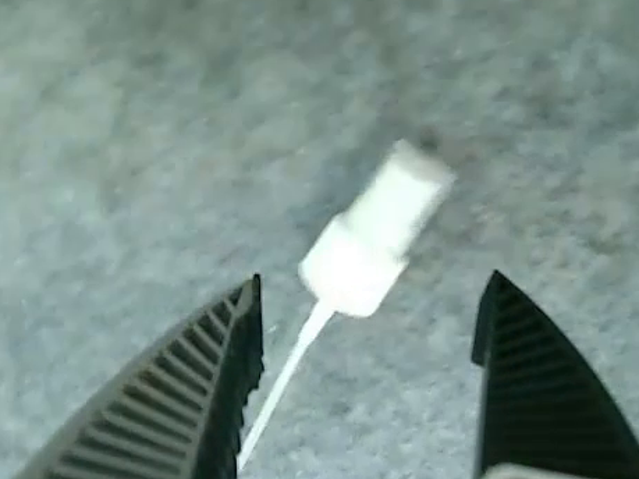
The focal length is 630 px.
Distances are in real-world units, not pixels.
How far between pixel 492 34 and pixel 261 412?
0.449ft

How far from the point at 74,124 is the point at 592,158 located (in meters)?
0.142

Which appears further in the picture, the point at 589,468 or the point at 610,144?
the point at 610,144

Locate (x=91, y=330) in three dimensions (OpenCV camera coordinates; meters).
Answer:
(-0.071, 0.028, 0.197)

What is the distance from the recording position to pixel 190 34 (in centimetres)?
16.1

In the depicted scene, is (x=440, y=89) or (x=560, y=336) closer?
(x=560, y=336)

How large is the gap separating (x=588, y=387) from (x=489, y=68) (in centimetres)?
9.6

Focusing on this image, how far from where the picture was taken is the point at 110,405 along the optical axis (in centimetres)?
9.6

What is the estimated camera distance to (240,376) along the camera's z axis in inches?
4.55

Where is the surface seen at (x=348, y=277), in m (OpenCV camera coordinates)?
(0.008, 0.010, 0.168)

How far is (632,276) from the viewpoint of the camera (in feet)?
0.618

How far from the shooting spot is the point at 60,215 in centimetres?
18.1

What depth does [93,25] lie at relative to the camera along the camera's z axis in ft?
0.525

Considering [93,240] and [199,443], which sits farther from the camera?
[93,240]

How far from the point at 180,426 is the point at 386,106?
0.105 metres

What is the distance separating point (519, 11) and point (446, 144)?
38 mm

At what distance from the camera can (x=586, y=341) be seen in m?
0.198

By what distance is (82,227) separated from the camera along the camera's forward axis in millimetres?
183

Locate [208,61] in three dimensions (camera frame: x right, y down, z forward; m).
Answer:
(-0.029, -0.046, 0.163)

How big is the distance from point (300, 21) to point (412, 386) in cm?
11.9

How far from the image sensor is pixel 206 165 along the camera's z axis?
17.5cm
